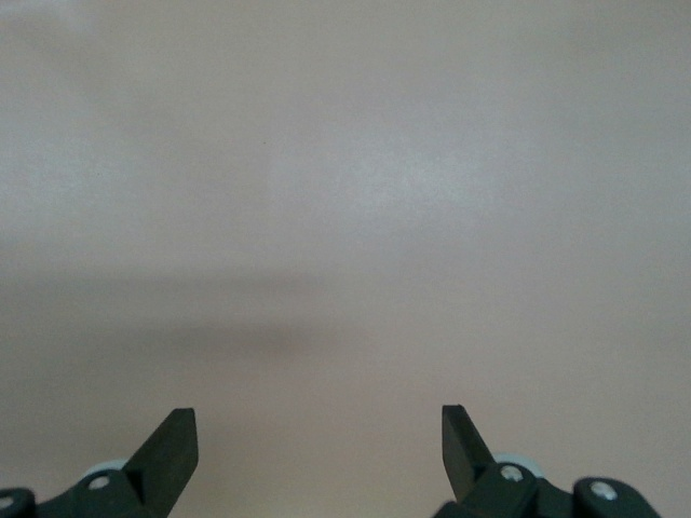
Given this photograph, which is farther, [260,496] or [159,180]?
[260,496]

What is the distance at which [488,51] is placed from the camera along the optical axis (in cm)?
59.4

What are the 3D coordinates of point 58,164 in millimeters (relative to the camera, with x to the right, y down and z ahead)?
(-421, -140, 601)

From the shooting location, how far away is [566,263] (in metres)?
0.63

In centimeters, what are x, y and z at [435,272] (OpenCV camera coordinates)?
(13.0, 1.8, 62.5)

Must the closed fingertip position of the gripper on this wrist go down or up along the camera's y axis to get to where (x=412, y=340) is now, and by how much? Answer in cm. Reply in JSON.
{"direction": "down", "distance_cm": 6.1}

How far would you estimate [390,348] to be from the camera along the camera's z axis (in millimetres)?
635

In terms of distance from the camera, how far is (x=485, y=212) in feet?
2.02

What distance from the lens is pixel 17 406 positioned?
0.63 meters

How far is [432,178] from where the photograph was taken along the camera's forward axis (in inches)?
24.06

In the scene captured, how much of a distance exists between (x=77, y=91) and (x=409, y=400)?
0.67 m

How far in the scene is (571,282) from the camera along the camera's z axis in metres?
0.63

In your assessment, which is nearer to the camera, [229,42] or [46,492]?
[229,42]

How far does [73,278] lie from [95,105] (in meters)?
0.26

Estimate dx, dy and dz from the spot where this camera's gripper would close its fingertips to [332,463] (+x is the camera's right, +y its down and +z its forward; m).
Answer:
(-0.015, 0.258, 0.487)

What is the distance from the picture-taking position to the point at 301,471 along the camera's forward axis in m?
0.65

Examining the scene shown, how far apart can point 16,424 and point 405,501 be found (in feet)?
2.02

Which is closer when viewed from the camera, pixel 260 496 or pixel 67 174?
pixel 67 174

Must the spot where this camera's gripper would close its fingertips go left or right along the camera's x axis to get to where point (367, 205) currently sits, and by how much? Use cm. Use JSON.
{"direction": "right", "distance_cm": 3.9}

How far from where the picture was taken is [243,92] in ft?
1.95

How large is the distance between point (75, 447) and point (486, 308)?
66.9 cm

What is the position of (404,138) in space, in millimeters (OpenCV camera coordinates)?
(81, -177, 605)

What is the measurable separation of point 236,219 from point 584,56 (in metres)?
0.56

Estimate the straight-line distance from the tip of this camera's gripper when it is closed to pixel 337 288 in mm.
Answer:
462

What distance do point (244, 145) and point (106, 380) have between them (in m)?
0.41
